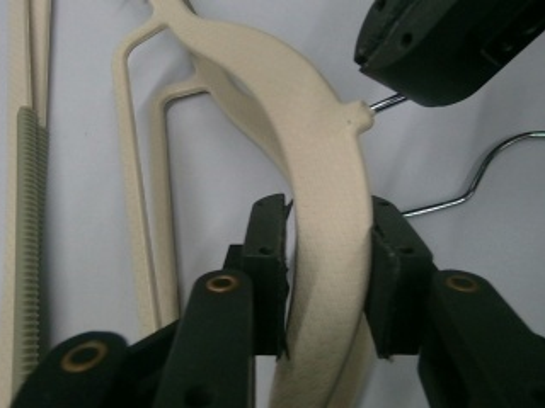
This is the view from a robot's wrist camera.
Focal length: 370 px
<question>Could you check which is nearer to the camera, point column 373, row 233 or point column 540, row 311?</question>
<answer>point column 373, row 233</answer>
<question>Could you check which is nearer to the camera, point column 149, row 250 or point column 271, row 310?</question>
<answer>point column 271, row 310</answer>
<question>Could you check which is nearer to the camera, point column 464, row 186 or point column 145, row 131?</question>
<answer>point column 464, row 186</answer>
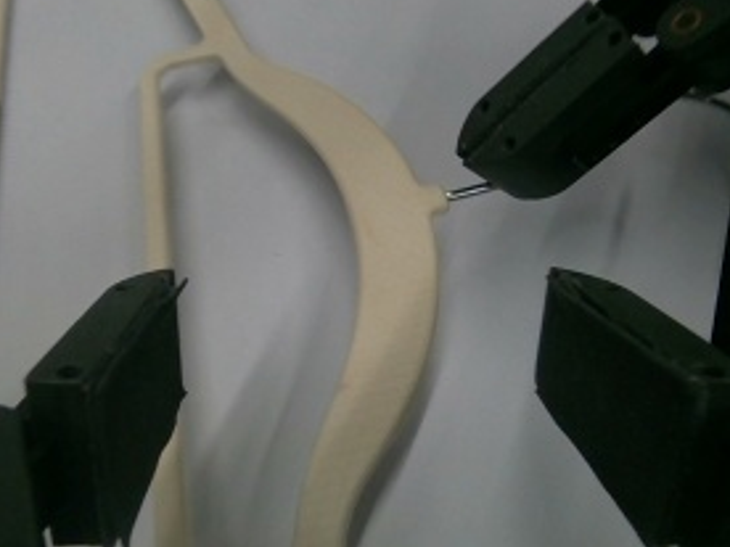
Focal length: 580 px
<question>Could you check which is nearer to the camera, point column 612, row 347 or point column 432, row 268?</question>
<answer>point column 612, row 347</answer>
<question>Could you check which is nearer to the camera, point column 99, row 170 or point column 495, row 463?</question>
<answer>point column 495, row 463</answer>
<question>Could you check which is nearer to the camera, point column 9, row 6 or point column 339, row 410?</question>
<answer>point column 339, row 410</answer>
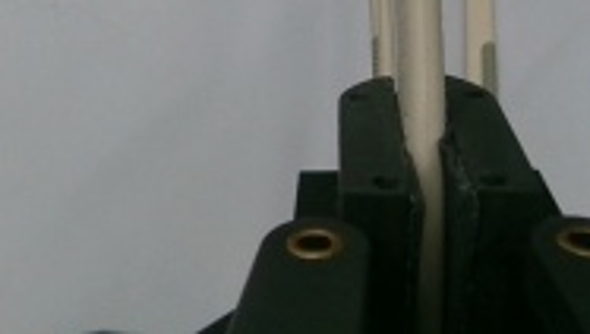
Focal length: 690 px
<question>Could you check which is nearer to the camera, point column 459, row 316 or point column 269, row 332?</question>
<answer>point column 269, row 332</answer>
<question>Could you check which is nearer to the camera, point column 184, row 146 or point column 440, row 266?</question>
<answer>point column 440, row 266</answer>
<question>Could you check which is nearer to the camera, point column 115, row 209 or point column 572, row 310?</question>
<answer>point column 572, row 310</answer>
